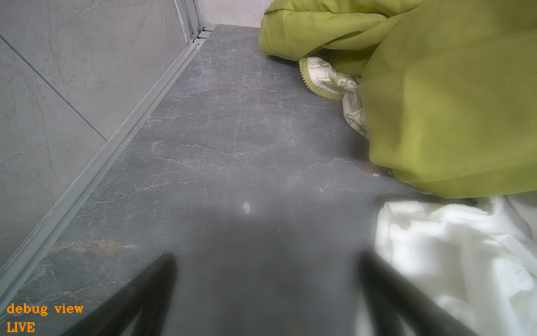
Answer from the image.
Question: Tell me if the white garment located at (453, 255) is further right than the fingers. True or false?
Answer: True

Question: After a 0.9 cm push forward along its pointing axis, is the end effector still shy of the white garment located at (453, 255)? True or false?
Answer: True

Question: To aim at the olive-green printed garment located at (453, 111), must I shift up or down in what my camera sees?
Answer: Move up in the image.

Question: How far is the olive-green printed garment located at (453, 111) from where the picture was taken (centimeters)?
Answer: Roughly 10.9 cm from the viewpoint.

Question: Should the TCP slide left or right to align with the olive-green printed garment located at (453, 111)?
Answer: Right, no doubt.

